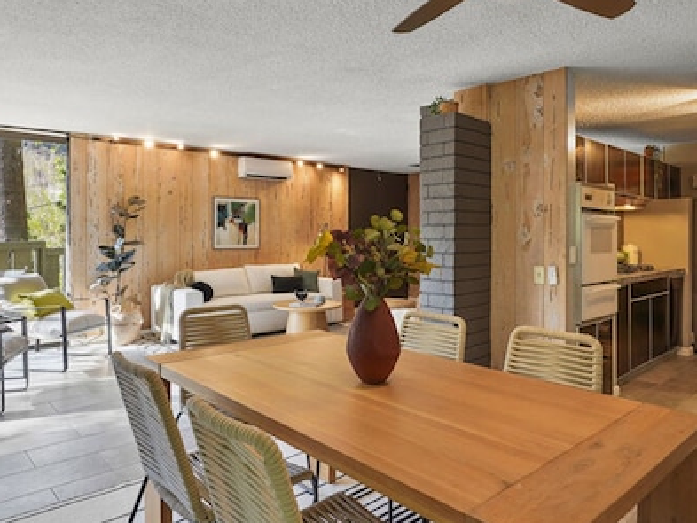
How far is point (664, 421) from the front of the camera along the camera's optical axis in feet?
4.77

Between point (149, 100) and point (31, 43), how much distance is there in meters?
1.37

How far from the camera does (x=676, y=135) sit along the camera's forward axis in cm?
556

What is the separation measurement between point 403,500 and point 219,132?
5359 mm

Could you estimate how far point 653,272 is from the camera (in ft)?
15.8

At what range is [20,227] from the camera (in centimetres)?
609

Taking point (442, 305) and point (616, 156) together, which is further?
point (616, 156)

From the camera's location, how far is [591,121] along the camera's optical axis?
4.81 m

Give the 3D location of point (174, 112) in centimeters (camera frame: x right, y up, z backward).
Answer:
(-162, 141, -491)

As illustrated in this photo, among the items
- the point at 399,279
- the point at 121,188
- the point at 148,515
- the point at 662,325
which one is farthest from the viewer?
the point at 121,188

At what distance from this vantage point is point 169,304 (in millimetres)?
6186

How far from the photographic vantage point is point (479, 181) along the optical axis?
3.70 meters

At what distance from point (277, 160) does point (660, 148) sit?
5120 mm

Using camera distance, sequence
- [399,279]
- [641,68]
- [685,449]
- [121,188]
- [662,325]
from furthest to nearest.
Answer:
[121,188]
[662,325]
[641,68]
[399,279]
[685,449]

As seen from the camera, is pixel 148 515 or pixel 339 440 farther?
pixel 148 515

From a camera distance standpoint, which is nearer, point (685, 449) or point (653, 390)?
point (685, 449)

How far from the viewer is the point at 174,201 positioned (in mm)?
6870

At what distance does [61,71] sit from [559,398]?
12.2ft

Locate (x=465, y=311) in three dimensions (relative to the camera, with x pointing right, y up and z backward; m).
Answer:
(0.82, -0.33, -3.62)

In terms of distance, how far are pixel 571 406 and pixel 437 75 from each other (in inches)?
105

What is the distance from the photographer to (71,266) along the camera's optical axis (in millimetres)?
6122

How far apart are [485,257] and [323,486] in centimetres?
193

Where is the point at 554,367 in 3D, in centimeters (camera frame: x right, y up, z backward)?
(81, -41, -205)
